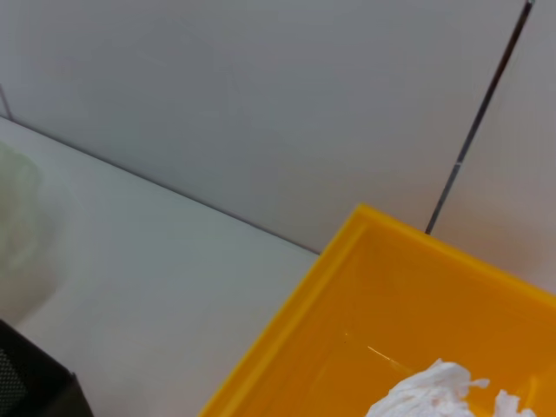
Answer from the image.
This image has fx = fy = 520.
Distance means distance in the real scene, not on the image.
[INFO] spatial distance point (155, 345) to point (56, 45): 9.4 in
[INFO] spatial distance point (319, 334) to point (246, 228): 6.3 in
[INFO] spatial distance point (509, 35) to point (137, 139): 11.6 in
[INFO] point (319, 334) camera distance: 11.9 in
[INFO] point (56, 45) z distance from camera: 16.1 in
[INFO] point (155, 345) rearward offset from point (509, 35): 4.2 in
